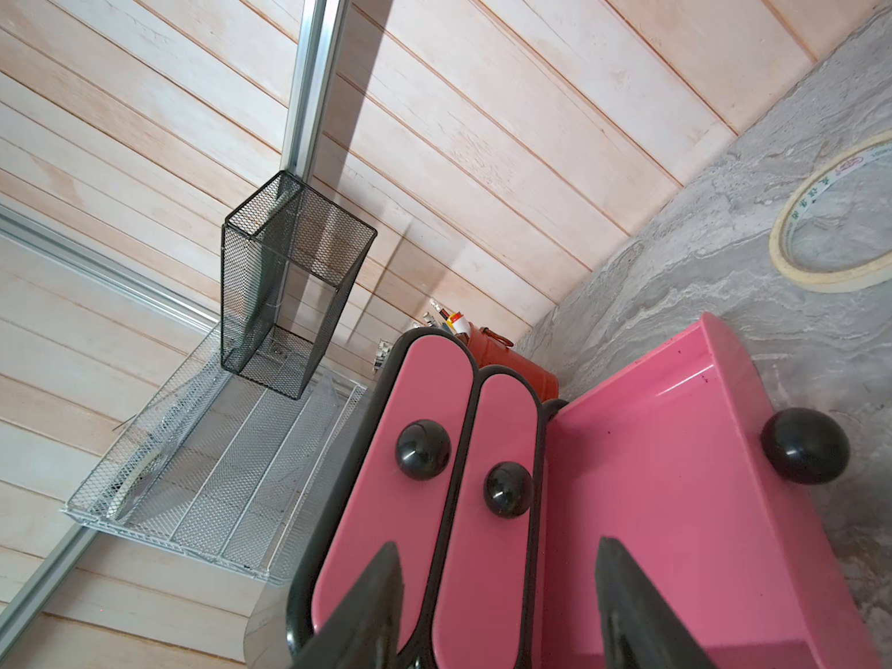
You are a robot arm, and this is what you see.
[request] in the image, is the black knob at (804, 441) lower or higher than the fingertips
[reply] In the image, the black knob at (804, 441) appears higher than the fingertips.
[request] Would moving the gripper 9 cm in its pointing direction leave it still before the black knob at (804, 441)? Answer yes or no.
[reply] no
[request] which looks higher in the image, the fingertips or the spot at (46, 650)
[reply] The fingertips are higher in the image.
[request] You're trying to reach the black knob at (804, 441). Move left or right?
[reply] Right, I think.
